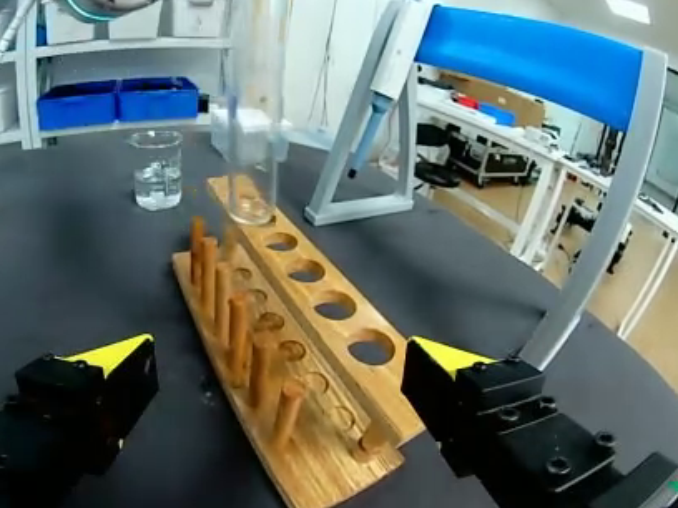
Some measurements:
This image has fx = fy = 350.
Would you say the surface at (216,10) or the surface at (306,321) is farther from the camera? Answer: the surface at (216,10)
What is the direct line distance between the surface at (284,322) and the surface at (306,321) (cm)? Round it. Answer: 9 cm
What is the distance between the camera and the surface at (284,322) (cm)? Round it. Answer: 25 cm
hey which is further back, the surface at (366,88) or the surface at (429,334) Answer: the surface at (366,88)
How far does the surface at (171,261) lie from the point of view of this shot (cm)? Round it. Answer: 30 cm
The surface at (171,261) to the surface at (429,334), how far (cm)? Round it. Answer: 24 cm
Camera-to-surface at (567,243) range (cm)? Round it. Answer: 250 cm
